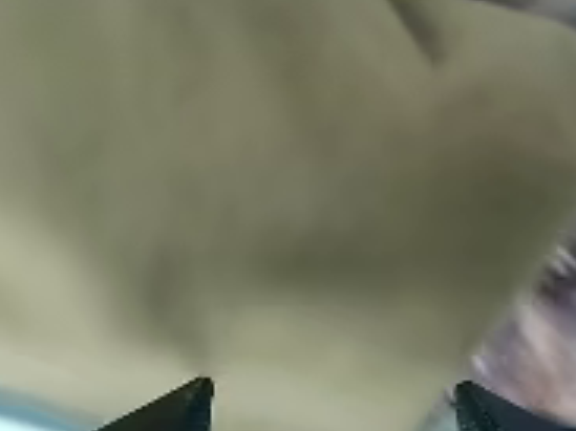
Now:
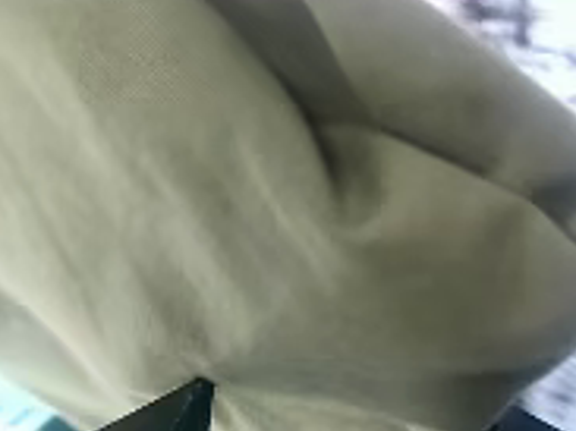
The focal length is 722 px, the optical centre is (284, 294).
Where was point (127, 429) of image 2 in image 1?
on the gripper
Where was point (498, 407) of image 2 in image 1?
on the gripper
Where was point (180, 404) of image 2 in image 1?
on the gripper
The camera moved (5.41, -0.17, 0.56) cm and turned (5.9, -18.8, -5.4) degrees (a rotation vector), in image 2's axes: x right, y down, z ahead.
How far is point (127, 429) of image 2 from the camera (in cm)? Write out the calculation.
Same point in image 1: it moves with the camera, so can't triangulate
Estimated depth ≈ 12.9 cm
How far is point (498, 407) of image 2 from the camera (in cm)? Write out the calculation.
Same point in image 1: it moves with the camera, so can't triangulate
Estimated depth ≈ 14.5 cm
